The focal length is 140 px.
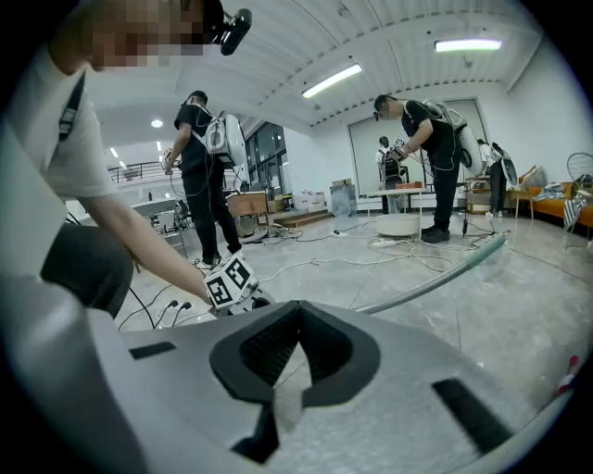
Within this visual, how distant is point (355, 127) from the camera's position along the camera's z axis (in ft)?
10.710

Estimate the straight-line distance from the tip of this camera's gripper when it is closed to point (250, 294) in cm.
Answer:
23.7

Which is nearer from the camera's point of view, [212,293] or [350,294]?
[212,293]

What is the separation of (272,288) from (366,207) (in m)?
3.579

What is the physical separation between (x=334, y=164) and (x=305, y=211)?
5.595 feet

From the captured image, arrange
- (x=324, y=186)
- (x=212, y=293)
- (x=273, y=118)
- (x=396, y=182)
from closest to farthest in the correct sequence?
(x=212, y=293)
(x=396, y=182)
(x=273, y=118)
(x=324, y=186)

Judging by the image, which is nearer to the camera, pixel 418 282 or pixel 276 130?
pixel 418 282

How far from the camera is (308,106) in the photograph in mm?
2835

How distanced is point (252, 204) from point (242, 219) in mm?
421

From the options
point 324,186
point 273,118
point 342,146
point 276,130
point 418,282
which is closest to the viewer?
point 418,282

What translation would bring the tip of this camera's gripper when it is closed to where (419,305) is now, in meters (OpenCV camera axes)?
(0.467, 0.230, 0.292)

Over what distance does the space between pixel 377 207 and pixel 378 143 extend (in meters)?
1.713

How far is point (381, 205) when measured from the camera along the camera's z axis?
127.42 inches

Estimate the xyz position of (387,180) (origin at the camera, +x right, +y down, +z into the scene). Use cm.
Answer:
(154.4, -89.0, 211.2)

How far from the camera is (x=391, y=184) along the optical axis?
2082 millimetres

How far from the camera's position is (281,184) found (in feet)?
19.652

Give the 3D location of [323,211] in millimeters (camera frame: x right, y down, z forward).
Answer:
(737, -609, 4061)

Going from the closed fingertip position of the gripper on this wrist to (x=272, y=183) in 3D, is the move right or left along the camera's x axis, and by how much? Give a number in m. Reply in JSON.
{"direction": "left", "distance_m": 1.225}

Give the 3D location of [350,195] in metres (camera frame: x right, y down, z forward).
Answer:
(1.321, -0.928, 3.384)

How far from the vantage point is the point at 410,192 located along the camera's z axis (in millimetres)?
931

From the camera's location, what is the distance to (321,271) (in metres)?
0.828

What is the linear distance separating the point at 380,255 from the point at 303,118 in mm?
4283

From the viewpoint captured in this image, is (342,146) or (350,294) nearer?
(350,294)

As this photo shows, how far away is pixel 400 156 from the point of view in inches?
37.63

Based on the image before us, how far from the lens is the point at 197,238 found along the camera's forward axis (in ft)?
6.700

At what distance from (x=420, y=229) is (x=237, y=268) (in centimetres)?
140.6

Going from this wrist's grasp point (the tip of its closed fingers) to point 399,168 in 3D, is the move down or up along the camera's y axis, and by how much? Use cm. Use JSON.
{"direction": "up", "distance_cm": 113.5}
